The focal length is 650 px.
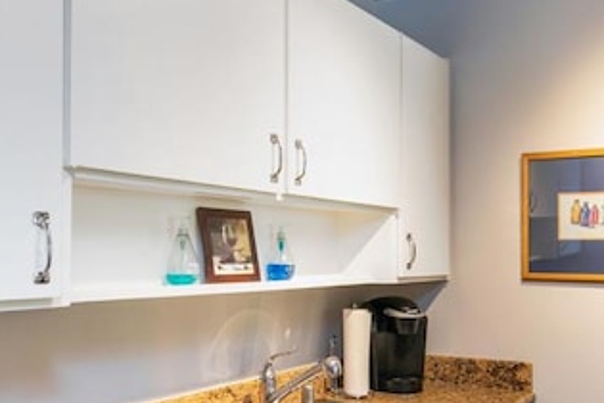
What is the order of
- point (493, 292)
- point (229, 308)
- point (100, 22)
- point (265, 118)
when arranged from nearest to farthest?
point (100, 22) < point (265, 118) < point (229, 308) < point (493, 292)

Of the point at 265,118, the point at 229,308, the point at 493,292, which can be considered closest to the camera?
the point at 265,118

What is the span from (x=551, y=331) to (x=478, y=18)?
121cm

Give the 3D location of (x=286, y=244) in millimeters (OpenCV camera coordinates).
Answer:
(-46, 142, 2080)

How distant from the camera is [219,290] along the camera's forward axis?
161 centimetres

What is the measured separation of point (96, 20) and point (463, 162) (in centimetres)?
159

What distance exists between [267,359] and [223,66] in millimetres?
982

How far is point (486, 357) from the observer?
2367mm

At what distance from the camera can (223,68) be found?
154 cm

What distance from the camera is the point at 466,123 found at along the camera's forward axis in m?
2.50

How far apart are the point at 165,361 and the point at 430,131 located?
4.10 feet

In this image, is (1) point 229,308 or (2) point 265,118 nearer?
(2) point 265,118

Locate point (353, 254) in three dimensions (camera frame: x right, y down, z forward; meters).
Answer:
(0.19, 0.19, 2.26)

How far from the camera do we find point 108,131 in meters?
1.28

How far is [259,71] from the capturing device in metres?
1.64

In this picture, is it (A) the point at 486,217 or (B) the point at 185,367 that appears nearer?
(B) the point at 185,367

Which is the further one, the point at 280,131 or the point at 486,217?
the point at 486,217

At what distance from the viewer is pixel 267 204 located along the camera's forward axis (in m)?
1.88

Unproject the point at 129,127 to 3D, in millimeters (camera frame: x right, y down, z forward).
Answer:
(-335, -140, 1321)

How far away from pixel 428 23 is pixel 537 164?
739 mm

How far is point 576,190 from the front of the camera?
222 centimetres

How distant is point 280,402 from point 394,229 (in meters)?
0.69

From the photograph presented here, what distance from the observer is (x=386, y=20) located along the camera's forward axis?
2789 mm
